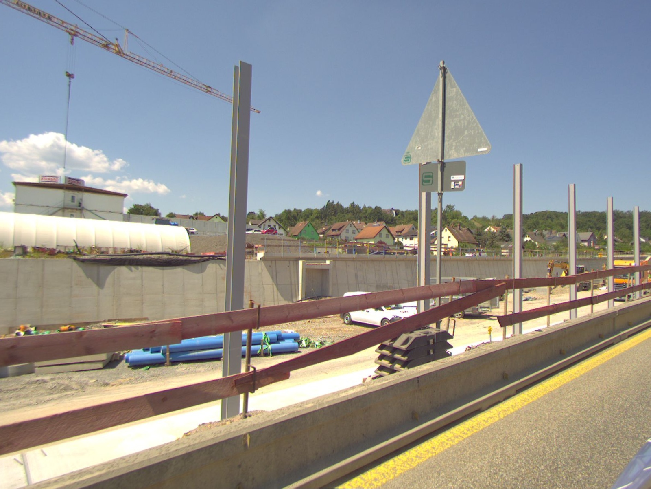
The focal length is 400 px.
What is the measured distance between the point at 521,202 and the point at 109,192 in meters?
71.0

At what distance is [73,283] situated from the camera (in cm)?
2334

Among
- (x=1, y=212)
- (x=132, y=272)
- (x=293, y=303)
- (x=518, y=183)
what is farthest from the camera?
(x=1, y=212)

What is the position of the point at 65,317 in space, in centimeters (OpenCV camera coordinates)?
(-1434, 389, 2278)

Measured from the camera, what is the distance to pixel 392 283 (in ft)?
133

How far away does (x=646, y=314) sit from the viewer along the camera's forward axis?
7.50m

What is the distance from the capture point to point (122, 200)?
7012cm

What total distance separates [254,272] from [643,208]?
25205 millimetres

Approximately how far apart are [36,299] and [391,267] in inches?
1151

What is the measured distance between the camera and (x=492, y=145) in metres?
4.20

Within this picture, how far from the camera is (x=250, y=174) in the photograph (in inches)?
256

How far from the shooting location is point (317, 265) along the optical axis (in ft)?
111

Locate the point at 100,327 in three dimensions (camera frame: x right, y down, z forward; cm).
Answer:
(-1274, 455, 2334)

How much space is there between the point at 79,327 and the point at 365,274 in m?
23.3

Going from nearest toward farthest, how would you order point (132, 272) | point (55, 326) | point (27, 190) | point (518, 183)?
1. point (518, 183)
2. point (55, 326)
3. point (132, 272)
4. point (27, 190)

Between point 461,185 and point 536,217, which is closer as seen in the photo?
point 461,185

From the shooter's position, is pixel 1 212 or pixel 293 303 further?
pixel 1 212

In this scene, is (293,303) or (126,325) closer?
(126,325)

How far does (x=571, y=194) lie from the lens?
16257 mm

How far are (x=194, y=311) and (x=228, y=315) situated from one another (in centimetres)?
246

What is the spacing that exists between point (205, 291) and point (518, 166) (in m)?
21.7

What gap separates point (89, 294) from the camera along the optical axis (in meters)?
23.7

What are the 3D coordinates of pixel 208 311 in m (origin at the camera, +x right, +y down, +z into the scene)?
(-8.02, 4.39, 27.91)
